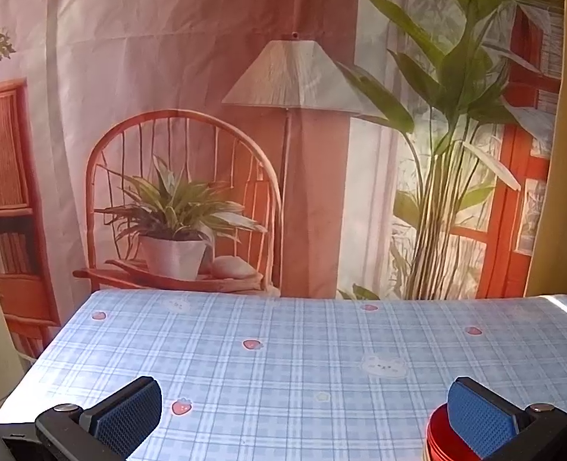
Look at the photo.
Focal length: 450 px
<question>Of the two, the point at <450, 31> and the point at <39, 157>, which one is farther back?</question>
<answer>The point at <39, 157> is the more distant one.</answer>
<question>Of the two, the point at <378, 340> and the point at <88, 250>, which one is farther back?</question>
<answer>The point at <88, 250> is the more distant one.</answer>
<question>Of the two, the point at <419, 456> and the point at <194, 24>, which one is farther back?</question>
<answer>The point at <194, 24> is the more distant one.</answer>
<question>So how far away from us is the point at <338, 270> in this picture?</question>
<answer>Roughly 821 mm.</answer>
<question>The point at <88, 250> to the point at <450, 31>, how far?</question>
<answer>It's about 799 mm.</answer>
